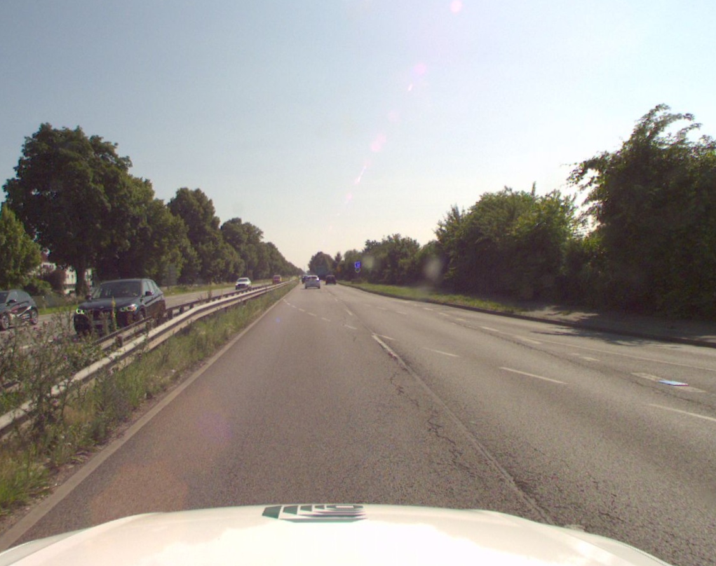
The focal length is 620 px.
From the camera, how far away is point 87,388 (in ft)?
21.8

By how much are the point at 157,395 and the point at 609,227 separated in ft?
61.6

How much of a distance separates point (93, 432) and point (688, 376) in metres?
8.67

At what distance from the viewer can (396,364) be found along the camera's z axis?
10.5m

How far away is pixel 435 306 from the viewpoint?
28645 millimetres

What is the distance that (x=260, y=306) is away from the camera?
88.2 feet

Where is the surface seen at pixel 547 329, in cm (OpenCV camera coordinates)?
(540, 131, 1849)

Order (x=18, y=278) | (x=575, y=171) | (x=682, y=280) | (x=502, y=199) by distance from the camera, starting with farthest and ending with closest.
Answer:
(x=18, y=278) → (x=502, y=199) → (x=575, y=171) → (x=682, y=280)

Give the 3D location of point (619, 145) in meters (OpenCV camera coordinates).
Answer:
(8.44, -4.46, 20.98)

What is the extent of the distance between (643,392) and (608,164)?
48.8 ft

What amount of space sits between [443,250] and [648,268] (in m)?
28.6

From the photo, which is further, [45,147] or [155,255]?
[155,255]

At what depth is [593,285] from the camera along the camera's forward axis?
81.3 feet

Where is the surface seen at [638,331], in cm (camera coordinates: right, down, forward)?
(733, 126, 1711)

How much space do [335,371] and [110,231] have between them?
52.5 meters

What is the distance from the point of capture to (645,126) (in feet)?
67.8

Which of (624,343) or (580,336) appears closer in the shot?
(624,343)

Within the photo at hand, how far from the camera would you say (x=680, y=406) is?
7601mm

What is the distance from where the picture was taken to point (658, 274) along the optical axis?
68.6ft

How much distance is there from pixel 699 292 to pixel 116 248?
6094 cm

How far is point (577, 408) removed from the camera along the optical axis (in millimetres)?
7281

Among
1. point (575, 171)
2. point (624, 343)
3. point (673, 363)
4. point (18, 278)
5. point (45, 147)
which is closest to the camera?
point (673, 363)

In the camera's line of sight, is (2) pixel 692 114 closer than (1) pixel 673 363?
No
